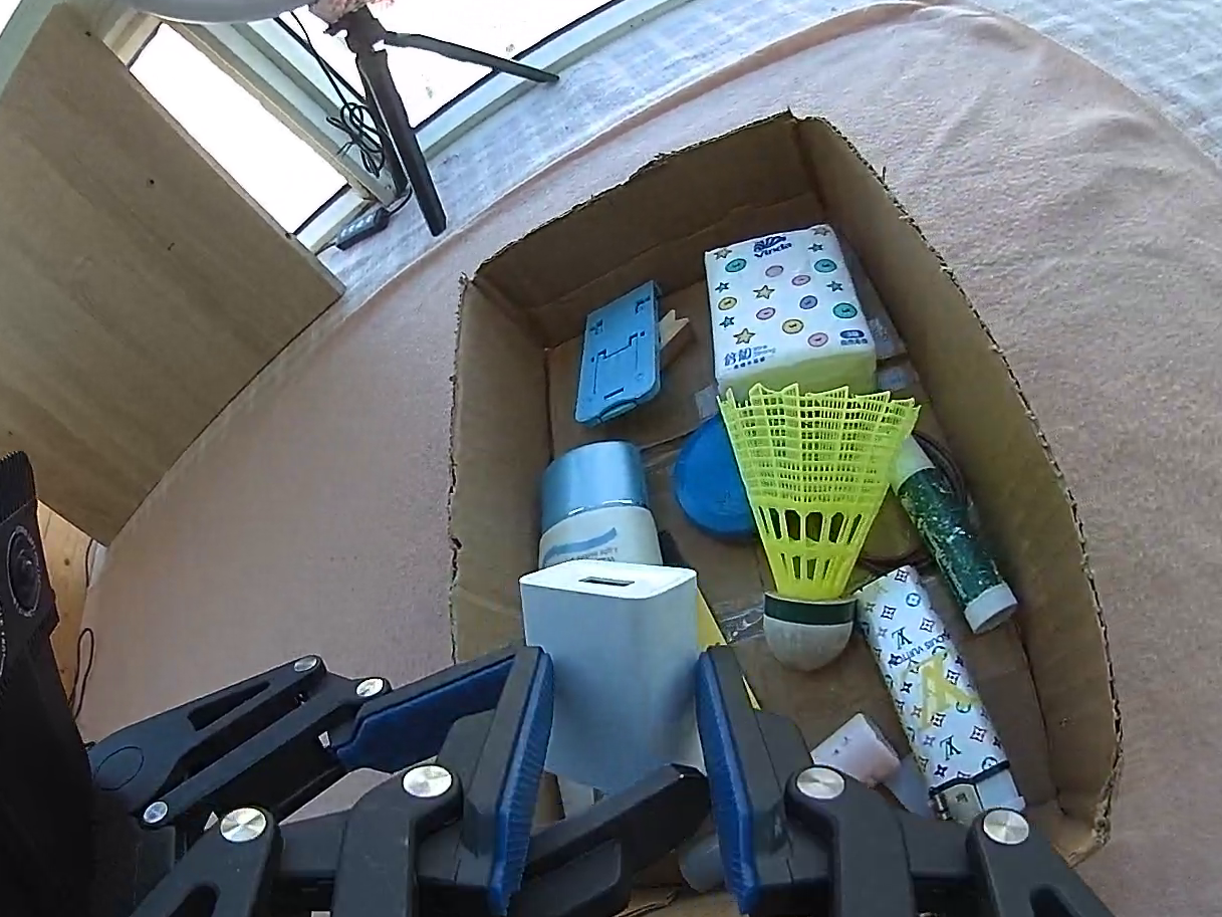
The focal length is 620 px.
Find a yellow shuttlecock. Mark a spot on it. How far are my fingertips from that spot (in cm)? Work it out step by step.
Where the fingertips would meet: pixel (626, 676), depth ≈ 12.9 cm
Yellow shuttlecock: pixel (810, 454), depth ≈ 17.3 cm
Ahead = object depth - fingertip depth = 17.3 - 12.9 = 4.4 cm
Right of the fingertips ≈ 5.3 cm
Down from the fingertips ≈ -5.1 cm
Distance = √(ahead² + right² + down²) = √(4.4² + 5.3² + (-5.1)²) = 8.6 cm
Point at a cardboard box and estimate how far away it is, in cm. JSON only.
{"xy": [782, 173], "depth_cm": 22.6}
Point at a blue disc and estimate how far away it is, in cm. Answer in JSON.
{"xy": [710, 494], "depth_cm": 21.4}
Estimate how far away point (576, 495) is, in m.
0.221
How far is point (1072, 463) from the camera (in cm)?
16.9
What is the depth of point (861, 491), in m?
0.168
